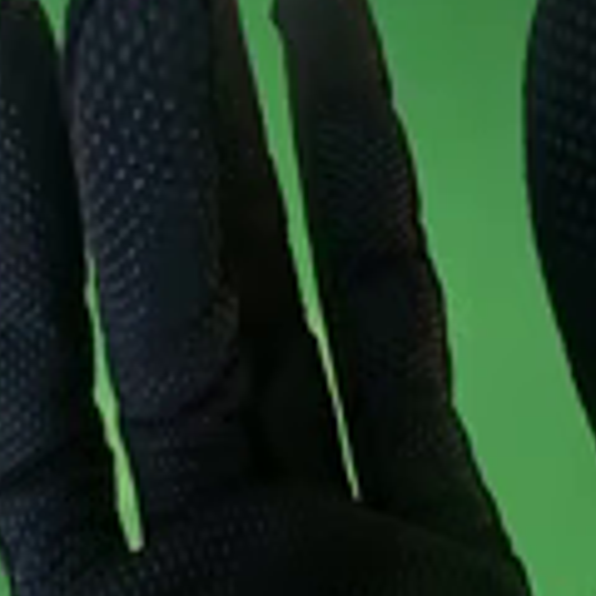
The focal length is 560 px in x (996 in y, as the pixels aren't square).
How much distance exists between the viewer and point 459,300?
2.247ft

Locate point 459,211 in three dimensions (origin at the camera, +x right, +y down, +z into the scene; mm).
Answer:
(187, -57, 683)

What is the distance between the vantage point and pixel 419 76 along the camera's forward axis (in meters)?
0.677

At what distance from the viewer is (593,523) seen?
27.67 inches

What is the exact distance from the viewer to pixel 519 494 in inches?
27.40

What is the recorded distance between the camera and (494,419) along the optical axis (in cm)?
69.1

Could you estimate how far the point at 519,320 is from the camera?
2.258ft

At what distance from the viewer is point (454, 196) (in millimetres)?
682

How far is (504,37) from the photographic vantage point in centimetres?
67.9

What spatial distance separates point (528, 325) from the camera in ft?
2.262
